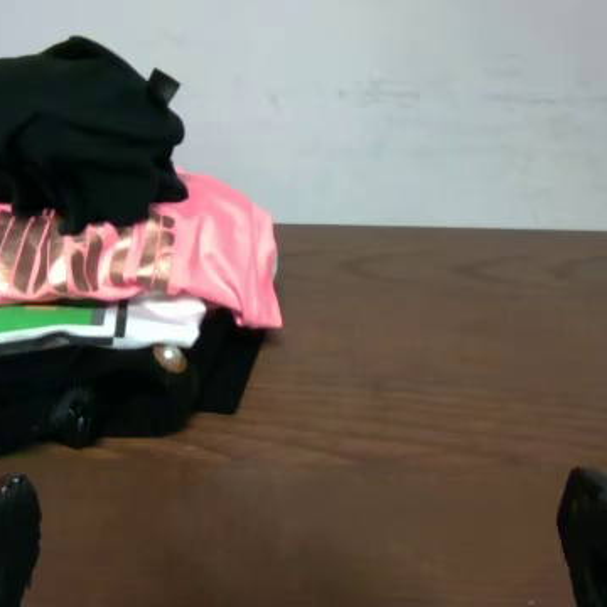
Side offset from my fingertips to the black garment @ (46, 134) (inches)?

left: 5.1

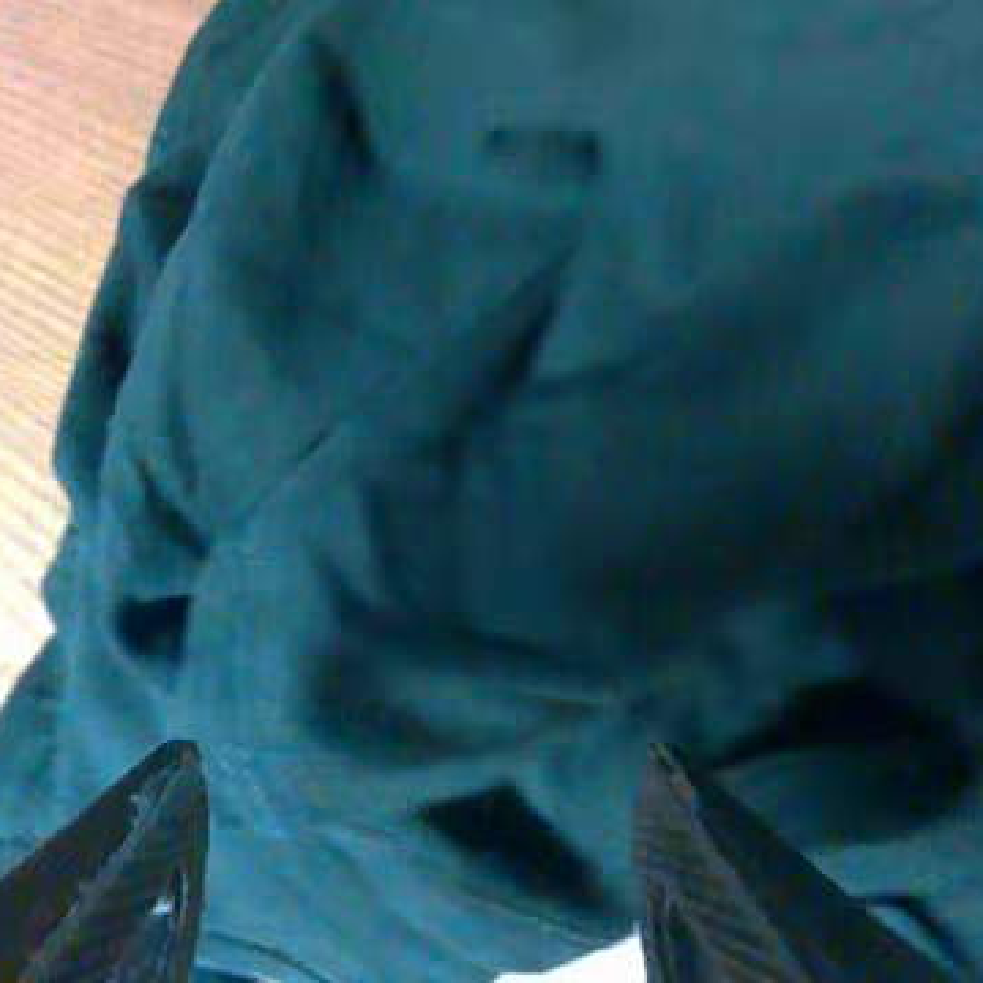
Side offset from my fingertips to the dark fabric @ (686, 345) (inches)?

right: 1.8

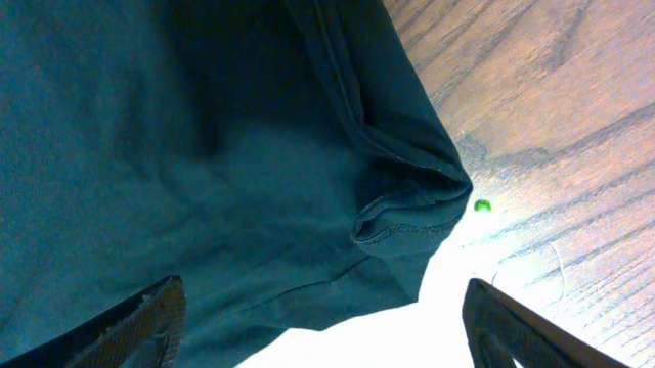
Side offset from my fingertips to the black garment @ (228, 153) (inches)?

left: 1.7

